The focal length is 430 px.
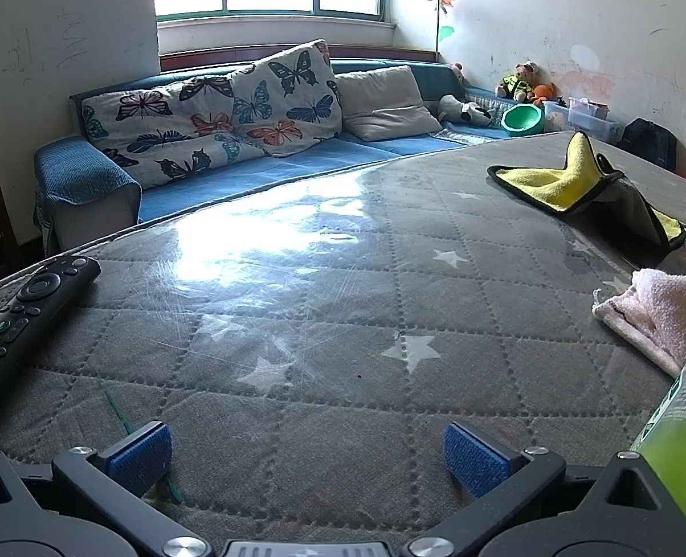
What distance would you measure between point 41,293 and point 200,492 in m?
0.157

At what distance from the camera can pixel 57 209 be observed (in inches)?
32.82

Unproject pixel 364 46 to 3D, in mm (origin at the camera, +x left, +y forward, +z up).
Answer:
(-169, 2664, 1639)

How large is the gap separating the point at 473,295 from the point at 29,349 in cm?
25.6

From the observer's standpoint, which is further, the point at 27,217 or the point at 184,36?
the point at 184,36

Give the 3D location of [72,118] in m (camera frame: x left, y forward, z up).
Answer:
(1.089, 1.396, 0.697)

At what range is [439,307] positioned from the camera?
23.9 cm

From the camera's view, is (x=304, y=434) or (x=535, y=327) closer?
(x=304, y=434)

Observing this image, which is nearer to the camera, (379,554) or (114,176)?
(379,554)

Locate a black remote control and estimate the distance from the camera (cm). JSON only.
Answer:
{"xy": [4, 344], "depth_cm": 16.4}

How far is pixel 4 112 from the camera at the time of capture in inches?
46.69

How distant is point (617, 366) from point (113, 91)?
1.822 m

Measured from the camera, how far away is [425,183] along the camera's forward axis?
1.403ft

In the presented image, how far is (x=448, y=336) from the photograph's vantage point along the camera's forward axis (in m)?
0.217

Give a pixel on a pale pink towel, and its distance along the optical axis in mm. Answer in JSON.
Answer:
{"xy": [670, 316], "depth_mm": 204}

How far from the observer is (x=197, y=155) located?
1462mm

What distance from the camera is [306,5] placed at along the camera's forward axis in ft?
8.618

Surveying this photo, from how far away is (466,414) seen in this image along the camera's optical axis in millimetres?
172

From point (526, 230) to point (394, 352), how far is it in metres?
0.213
